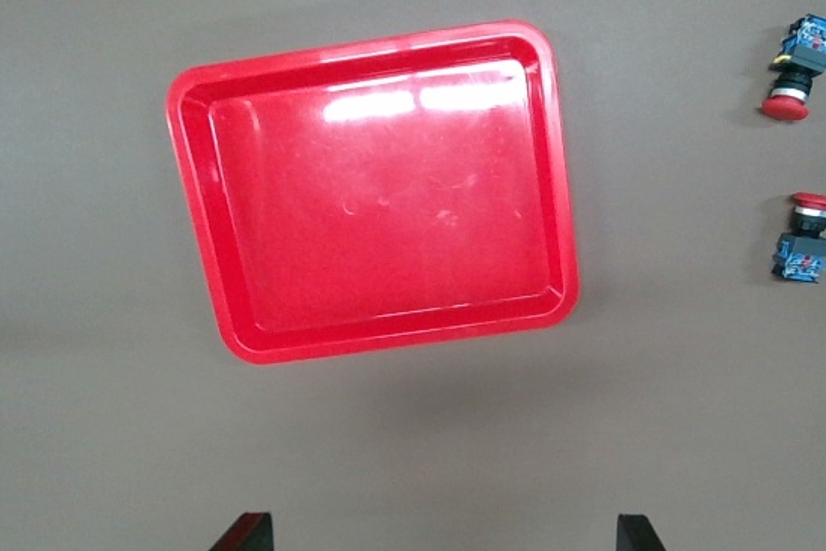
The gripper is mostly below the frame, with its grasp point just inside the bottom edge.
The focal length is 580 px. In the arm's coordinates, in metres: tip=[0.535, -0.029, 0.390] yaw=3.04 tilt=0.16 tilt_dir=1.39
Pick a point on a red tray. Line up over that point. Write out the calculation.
Red tray: pixel (377, 191)
Where the gripper would land: (477, 269)
Offset right in the picture: about -0.089 m
Offset up in the picture: about 0.073 m
Picture right, in the arm's axes = (cos(yaw), sin(yaw)) = (cos(3.04), sin(3.04)) = (-0.995, 0.101)
Picture up, in the arm's axes = (-sin(yaw), cos(yaw)) = (-0.101, -0.995)
Move = offset right * picture right + offset up * picture up = -0.089 * (-0.995, 0.101) + 0.073 * (-0.101, -0.995) = (0.081, -0.082) m
Target = tip + move = (0.535, -0.029) + (0.081, -0.082) = (0.616, -0.111) m
Length of the move = sqrt(0.081^2 + (-0.082)^2) = 0.115 m
Lined up before the move (within 0.02 m)? 0.115 >= 0.02, so no
